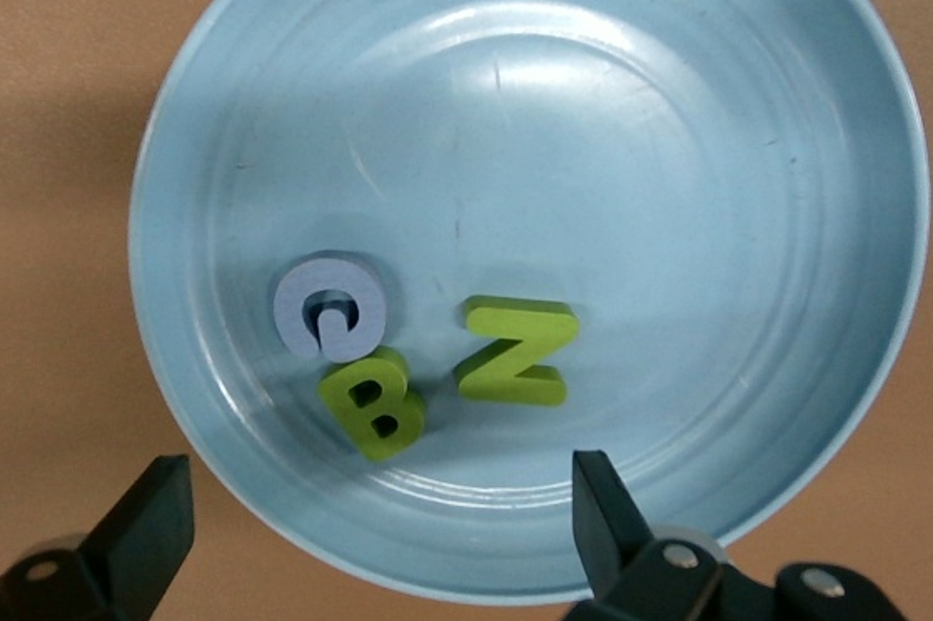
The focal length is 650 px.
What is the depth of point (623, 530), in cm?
11.5
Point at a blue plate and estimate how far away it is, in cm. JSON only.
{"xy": [721, 79], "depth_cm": 16.7}
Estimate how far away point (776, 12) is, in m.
0.155
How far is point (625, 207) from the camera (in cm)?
17.8
